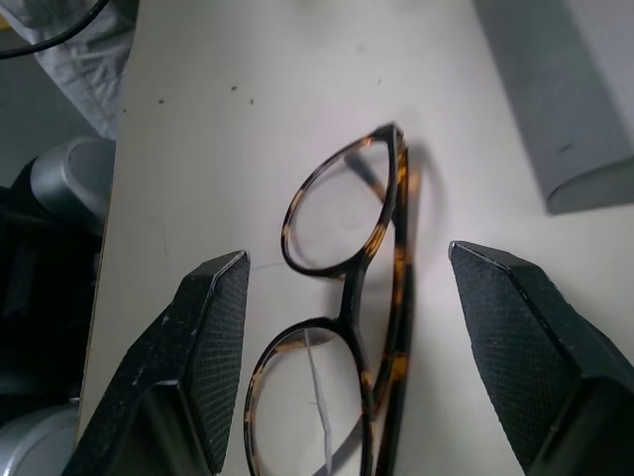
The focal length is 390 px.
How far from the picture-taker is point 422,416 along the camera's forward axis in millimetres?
111

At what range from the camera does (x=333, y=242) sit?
5.55 inches

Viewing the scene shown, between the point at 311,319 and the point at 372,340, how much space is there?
0.068ft

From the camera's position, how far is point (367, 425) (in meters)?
0.11

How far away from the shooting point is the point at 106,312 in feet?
0.49

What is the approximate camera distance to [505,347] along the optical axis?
7.5cm

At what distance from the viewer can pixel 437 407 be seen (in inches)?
4.39

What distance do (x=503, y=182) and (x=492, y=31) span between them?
0.233ft

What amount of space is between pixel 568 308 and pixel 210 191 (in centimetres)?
13.3

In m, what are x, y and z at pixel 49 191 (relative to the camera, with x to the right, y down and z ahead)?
(-0.224, -0.038, 0.325)

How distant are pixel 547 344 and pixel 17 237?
343mm

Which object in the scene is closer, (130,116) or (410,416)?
(410,416)

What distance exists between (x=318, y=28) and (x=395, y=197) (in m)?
0.11

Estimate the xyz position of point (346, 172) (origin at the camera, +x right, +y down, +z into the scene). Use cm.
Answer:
(1.2, -2.5, 15.2)

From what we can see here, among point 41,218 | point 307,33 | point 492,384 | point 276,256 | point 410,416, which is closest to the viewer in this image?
point 492,384

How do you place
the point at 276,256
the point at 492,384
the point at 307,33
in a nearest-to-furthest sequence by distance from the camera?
the point at 492,384 < the point at 276,256 < the point at 307,33

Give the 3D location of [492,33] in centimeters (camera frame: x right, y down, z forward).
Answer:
(7.3, -8.4, 16.0)

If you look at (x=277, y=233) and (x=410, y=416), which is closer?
(x=410, y=416)

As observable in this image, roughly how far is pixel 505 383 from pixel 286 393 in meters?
0.07

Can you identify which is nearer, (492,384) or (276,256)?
(492,384)

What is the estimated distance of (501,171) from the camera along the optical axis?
0.14m

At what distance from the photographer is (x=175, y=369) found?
0.197ft

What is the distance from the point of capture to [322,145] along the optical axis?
0.16 meters
